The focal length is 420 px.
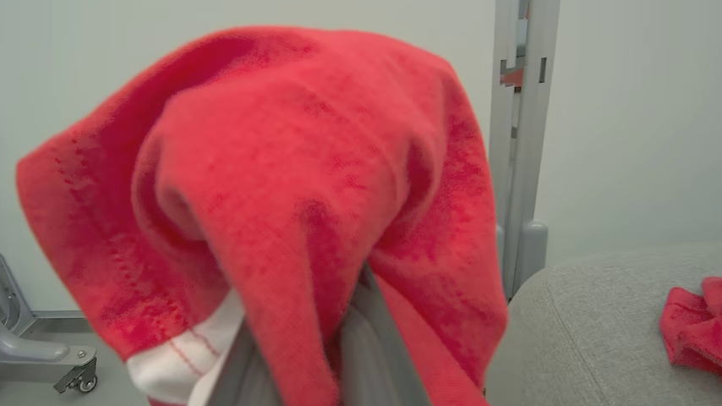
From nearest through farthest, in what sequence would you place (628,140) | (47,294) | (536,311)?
(536,311), (628,140), (47,294)

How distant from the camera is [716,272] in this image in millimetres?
371

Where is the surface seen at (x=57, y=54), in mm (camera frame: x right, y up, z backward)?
(-459, 226, -560)

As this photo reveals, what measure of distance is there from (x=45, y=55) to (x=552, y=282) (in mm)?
739

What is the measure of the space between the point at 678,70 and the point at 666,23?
67mm

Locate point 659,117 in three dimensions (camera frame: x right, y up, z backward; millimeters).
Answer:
(411, 118, -615)

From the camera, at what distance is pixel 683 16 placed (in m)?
0.558

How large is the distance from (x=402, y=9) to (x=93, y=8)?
1.439 ft

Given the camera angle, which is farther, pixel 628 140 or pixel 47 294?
pixel 47 294

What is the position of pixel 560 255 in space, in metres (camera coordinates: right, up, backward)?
(0.318, -0.083, -0.712)

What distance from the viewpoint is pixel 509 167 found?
65.9 centimetres

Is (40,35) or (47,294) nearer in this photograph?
(40,35)

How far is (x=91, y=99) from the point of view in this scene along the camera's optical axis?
23.35 inches

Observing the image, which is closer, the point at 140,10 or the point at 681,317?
the point at 681,317

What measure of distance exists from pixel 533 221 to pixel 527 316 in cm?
30.4

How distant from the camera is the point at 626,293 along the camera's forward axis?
0.370 metres

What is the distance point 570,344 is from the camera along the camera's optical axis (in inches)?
13.90

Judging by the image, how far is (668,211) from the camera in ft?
2.220

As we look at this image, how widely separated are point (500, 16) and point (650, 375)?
1.470 feet

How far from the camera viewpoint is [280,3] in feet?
1.791

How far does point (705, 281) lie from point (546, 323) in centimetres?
11.7

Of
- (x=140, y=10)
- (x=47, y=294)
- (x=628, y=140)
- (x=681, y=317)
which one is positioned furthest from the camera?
(x=47, y=294)

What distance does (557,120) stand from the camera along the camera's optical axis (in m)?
0.619
